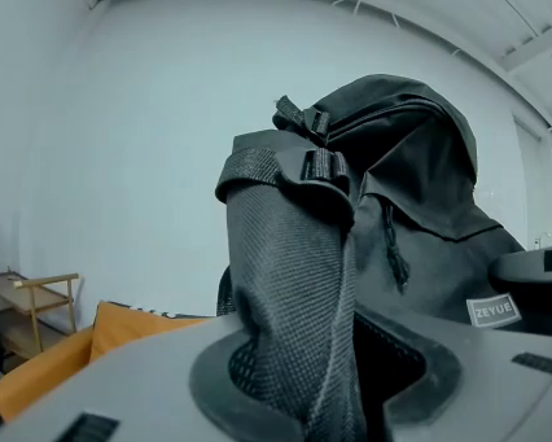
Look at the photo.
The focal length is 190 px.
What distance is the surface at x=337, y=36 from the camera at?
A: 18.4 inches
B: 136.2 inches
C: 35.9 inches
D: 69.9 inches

C

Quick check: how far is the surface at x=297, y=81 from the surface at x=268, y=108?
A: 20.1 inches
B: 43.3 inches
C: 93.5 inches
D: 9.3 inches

D

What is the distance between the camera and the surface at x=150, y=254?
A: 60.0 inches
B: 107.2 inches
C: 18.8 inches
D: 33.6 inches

D

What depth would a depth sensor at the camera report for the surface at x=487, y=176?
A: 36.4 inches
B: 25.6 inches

A

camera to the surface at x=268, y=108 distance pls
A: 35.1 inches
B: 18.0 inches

A

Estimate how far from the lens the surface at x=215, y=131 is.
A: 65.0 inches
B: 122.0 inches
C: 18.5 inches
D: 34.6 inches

D

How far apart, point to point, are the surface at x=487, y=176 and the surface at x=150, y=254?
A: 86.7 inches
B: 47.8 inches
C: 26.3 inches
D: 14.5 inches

A

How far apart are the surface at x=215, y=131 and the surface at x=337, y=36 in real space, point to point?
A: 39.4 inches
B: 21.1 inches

A

